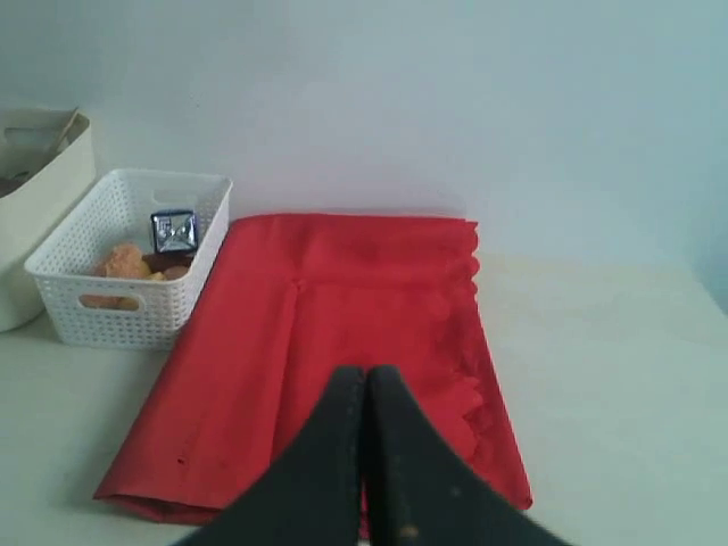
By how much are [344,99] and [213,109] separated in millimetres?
153

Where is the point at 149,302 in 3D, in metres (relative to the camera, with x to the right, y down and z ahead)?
(-0.193, 0.047, 0.513)

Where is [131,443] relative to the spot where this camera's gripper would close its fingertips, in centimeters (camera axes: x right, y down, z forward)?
(-17.5, 11.2, 30.6)

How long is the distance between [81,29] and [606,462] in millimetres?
672

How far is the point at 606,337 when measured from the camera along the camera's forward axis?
61.4cm

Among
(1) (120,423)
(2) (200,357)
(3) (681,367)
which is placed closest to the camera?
(1) (120,423)

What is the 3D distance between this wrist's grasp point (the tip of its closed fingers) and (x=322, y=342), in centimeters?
44.4

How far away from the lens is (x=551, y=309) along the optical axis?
64.8 centimetres

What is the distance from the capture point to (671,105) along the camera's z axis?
616 millimetres

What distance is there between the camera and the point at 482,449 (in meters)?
0.457

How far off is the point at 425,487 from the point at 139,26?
64.5cm

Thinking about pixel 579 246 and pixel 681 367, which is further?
pixel 579 246

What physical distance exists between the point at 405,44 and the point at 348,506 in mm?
586

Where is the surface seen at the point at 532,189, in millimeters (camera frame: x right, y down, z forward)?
(208, -74, 684)

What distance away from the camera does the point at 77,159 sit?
0.613m

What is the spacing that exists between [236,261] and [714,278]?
61.0cm

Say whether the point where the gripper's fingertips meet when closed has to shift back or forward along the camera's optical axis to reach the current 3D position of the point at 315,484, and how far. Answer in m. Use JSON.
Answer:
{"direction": "back", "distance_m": 0.047}

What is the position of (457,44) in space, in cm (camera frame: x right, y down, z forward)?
(10.1, -21.6, 59.4)

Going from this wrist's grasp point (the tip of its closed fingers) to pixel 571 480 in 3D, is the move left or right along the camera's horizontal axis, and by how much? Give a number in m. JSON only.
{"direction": "right", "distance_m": 0.169}

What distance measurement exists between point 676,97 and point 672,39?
0.064 m

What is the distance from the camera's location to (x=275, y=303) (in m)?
0.599

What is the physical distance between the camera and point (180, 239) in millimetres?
602

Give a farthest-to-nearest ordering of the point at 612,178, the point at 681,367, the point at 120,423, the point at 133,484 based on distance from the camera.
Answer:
the point at 612,178, the point at 681,367, the point at 120,423, the point at 133,484

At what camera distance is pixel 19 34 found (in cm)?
61.7

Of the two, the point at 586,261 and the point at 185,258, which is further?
the point at 586,261

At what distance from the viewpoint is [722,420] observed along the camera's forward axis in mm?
528

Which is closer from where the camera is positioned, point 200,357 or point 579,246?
point 200,357
